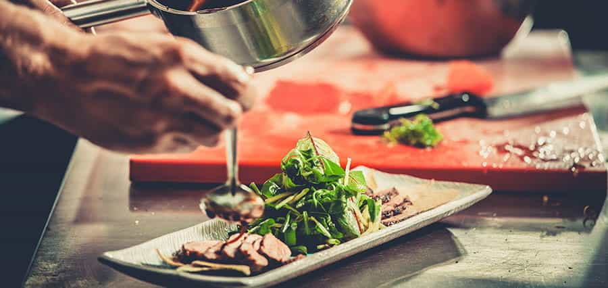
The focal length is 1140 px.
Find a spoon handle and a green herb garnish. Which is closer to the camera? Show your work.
Spoon handle: at (232, 159), depth ≈ 101.4 cm
Green herb garnish: at (316, 201), depth ≈ 116.6 cm
Depths: 101.4 < 116.6
Closer: spoon handle
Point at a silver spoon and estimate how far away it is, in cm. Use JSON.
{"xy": [233, 192], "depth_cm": 104.3}
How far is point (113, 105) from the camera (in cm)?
96.3
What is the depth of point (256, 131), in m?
1.591
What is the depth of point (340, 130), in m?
1.605
